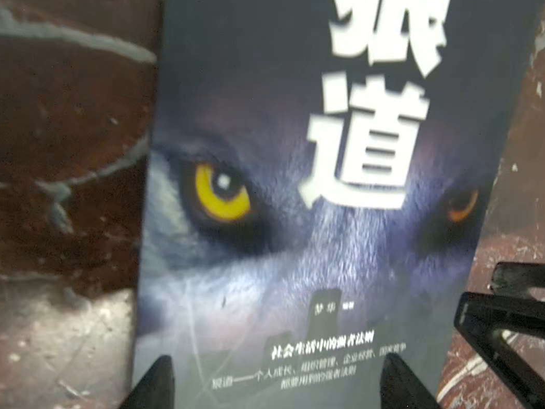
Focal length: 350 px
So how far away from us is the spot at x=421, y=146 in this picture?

Its depth is about 134mm.

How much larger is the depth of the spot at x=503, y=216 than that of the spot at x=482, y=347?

The spot at x=503, y=216 is farther by 63mm.

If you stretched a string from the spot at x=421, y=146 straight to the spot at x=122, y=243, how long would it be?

It comes to 113mm.

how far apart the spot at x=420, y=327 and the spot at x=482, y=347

approx 34mm

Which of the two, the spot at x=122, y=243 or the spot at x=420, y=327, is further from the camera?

The spot at x=420, y=327.

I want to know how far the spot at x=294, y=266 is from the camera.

About 127mm.

